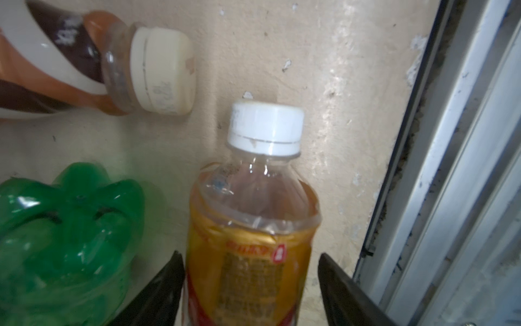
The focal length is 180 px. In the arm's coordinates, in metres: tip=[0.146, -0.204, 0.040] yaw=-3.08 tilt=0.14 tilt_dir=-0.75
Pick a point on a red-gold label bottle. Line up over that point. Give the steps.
Red-gold label bottle: at (254, 282)
Going straight down, the gripper lands at: (253, 219)
Gap right in the picture ≈ 0.004 m
Gap up in the picture ≈ 0.020 m (measured parallel to the ground, though from here the point appears below the landing spot)
Picture right, in the arm's axes = (cos(yaw), sin(yaw)) = (cos(-3.08), sin(-3.08)) = (-0.998, -0.062)
Picture up, in the arm's axes = (-sin(yaw), cos(yaw)) = (0.062, -0.998)
Move = gap right × picture right + gap up × picture up = 0.004 × (-0.998, -0.062) + 0.020 × (0.062, -0.998) = (-0.003, -0.020) m
Target = tip + move = (0.146, -0.204) + (-0.003, -0.020) = (0.143, -0.224) m
Distance to move = √((-0.003)² + (-0.020)²) = 0.02022 m
Already lined up (within 0.02 m)? 0.02022 ≥ 0.02, so no
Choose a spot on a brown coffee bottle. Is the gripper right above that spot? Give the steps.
Brown coffee bottle: at (56, 71)
Going straight down, the gripper lands at: (253, 219)
Gap right in the picture ≈ -0.064 m
Gap up in the picture ≈ 0.084 m
Picture right, in the arm's axes = (cos(yaw), sin(yaw)) = (cos(-3.08), sin(-3.08)) = (-0.998, -0.062)
Picture up, in the arm's axes = (-sin(yaw), cos(yaw)) = (0.062, -0.998)
Move = gap right × picture right + gap up × picture up = -0.064 × (-0.998, -0.062) + 0.084 × (0.062, -0.998) = (0.069, -0.080) m
Target = tip + move = (0.146, -0.204) + (0.069, -0.080) = (0.215, -0.284) m
Distance to move = √(0.069² + (-0.080)²) = 0.106 m
Lined up (within 0.02 m)? 0.106 ≥ 0.02, so no
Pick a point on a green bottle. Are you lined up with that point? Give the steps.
Green bottle: at (64, 240)
Going straight down, the gripper lands at: (253, 219)
Gap right in the picture ≈ -0.073 m
Gap up in the picture ≈ 0.026 m (measured parallel to the ground, though from here the point appears below the landing spot)
Picture right, in the arm's axes = (cos(yaw), sin(yaw)) = (cos(-3.08), sin(-3.08)) = (-0.998, -0.062)
Picture up, in the arm's axes = (-sin(yaw), cos(yaw)) = (0.062, -0.998)
Move = gap right × picture right + gap up × picture up = -0.073 × (-0.998, -0.062) + 0.026 × (0.062, -0.998) = (0.074, -0.021) m
Target = tip + move = (0.146, -0.204) + (0.074, -0.021) = (0.220, -0.225) m
Distance to move = √(0.074² + (-0.021)²) = 0.077 m
Lined up (within 0.02 m)? 0.077 ≥ 0.02, so no
